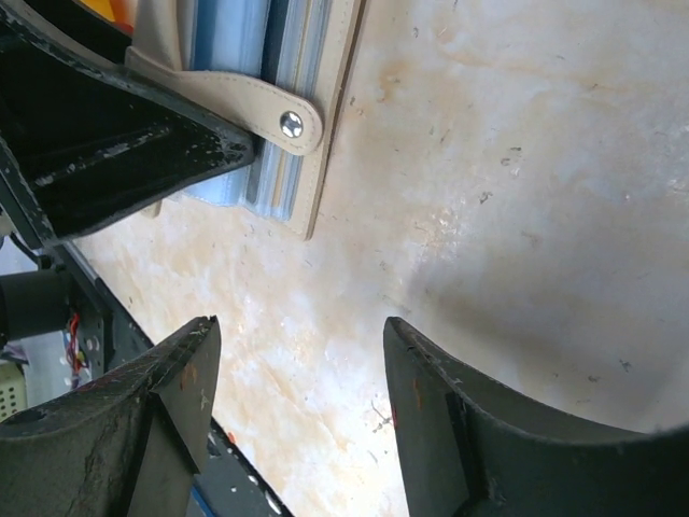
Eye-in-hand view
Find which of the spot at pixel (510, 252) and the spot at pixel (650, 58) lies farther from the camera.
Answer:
The spot at pixel (510, 252)
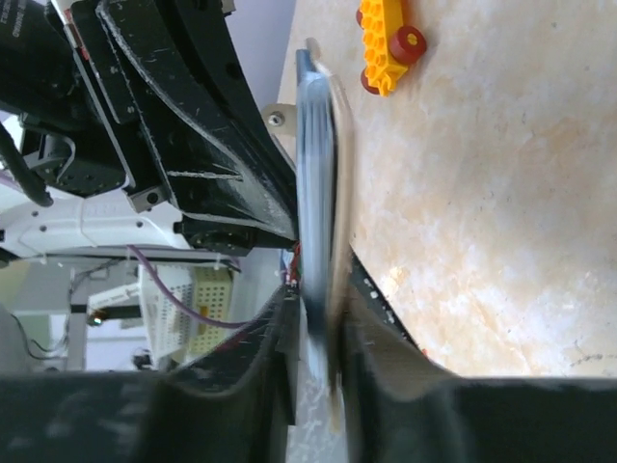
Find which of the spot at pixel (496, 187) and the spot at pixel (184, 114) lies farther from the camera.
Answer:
The spot at pixel (496, 187)
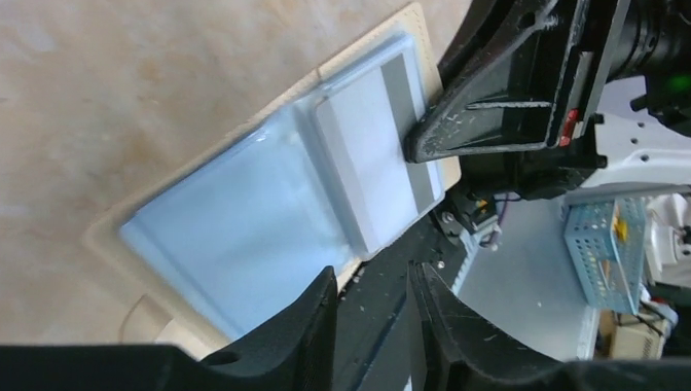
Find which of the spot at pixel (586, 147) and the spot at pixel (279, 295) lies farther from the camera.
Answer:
The spot at pixel (586, 147)
